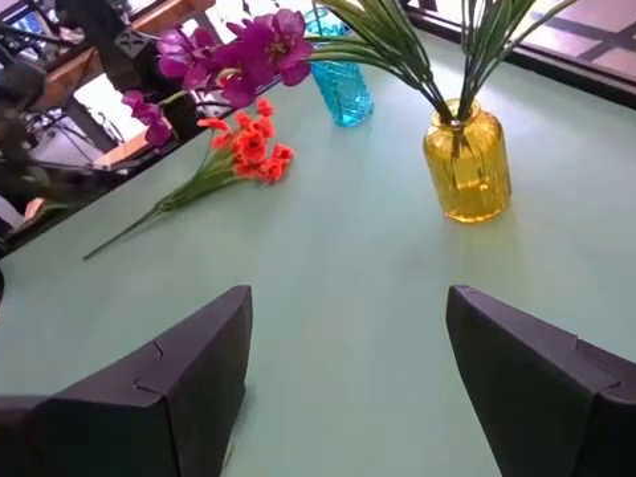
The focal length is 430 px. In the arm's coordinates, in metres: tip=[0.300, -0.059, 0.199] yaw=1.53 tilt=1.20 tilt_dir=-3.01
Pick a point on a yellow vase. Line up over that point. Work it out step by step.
Yellow vase: at (468, 167)
Spot straight below the gripper: below the image
Gap right in the image ≈ 0.051 m
Gap up in the image ≈ 0.206 m
Image right, in the arm's axes = (cos(yaw), sin(yaw)) = (cos(1.53), sin(1.53)) = (0.041, 0.999)
Image up, in the arm's axes = (-sin(yaw), cos(yaw)) = (-0.999, 0.041)
Move = gap right × image right + gap up × image up = 0.051 × (0.041, 0.999) + 0.206 × (-0.999, 0.041) = (-0.204, 0.059) m
Target = tip + move = (0.300, -0.059) + (-0.204, 0.059) = (0.096, 0.000) m
Length of the move = √((-0.204)² + 0.059²) = 0.212 m
Lined up already (within 0.02 m)? 0.212 ≥ 0.02, so no
